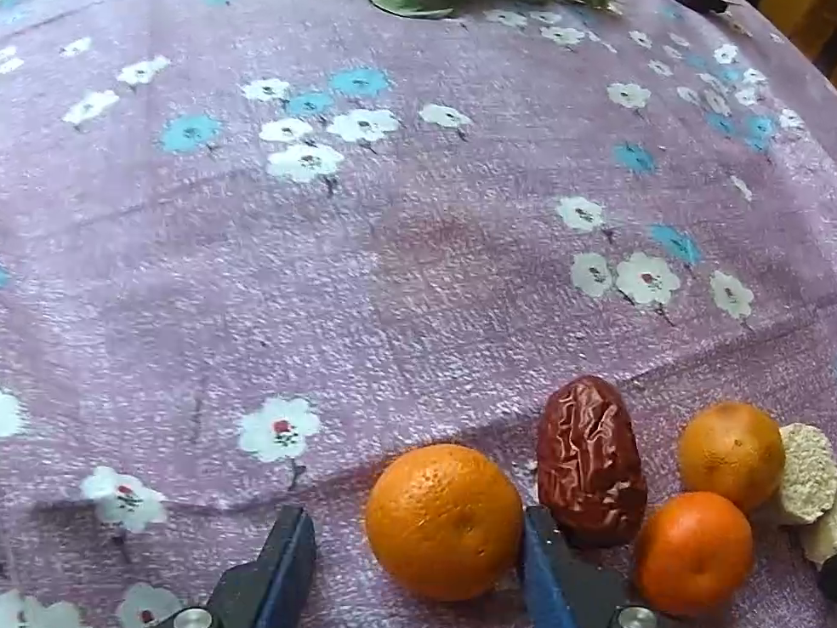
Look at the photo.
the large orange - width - 3 cm.
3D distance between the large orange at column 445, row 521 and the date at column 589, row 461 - 4 cm.
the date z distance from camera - 12 cm.
